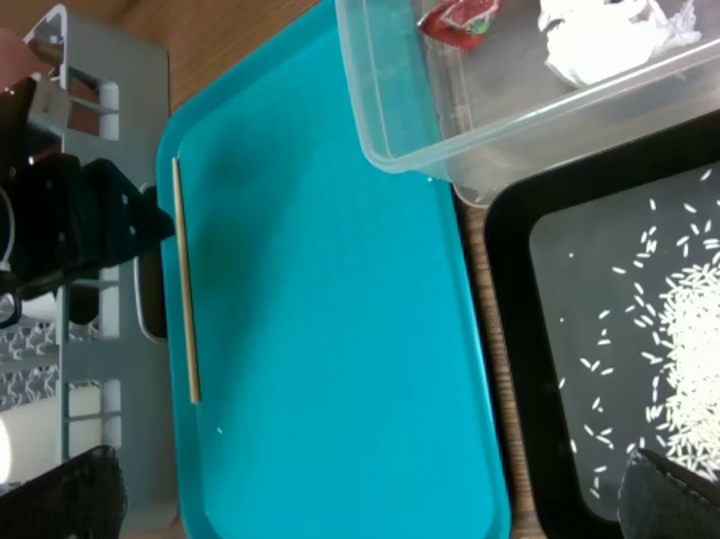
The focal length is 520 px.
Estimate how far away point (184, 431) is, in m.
0.464
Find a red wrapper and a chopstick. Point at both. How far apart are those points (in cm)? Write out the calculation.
Red wrapper: at (461, 32), depth ≈ 30.7 cm
Chopstick: at (176, 176), depth ≈ 50.6 cm
Offset across the image ≈ 24.7 cm
Depth offset = 50.6 - 30.7 = 19.9 cm
Distance = √(offset across the image² + depth offset²) = √(24.7² + 19.9²) = 31.7 cm
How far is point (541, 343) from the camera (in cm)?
28.4
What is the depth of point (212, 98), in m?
0.477
